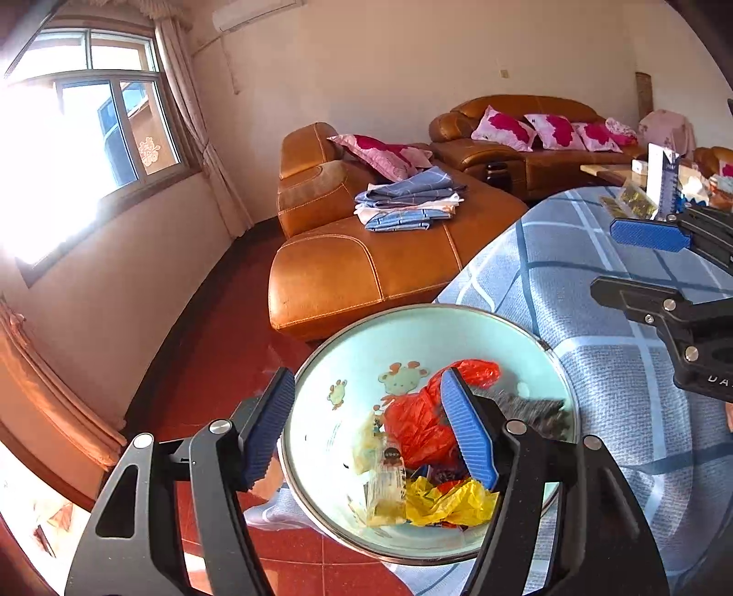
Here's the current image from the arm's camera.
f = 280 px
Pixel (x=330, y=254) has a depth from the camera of 91.3 centimetres.
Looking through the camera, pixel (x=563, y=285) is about 21.5 centimetres away.
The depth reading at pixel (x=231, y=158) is 218.9 centimetres.
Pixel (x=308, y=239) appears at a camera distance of 102.4 centimetres.
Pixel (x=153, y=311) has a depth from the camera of 128.4 centimetres.
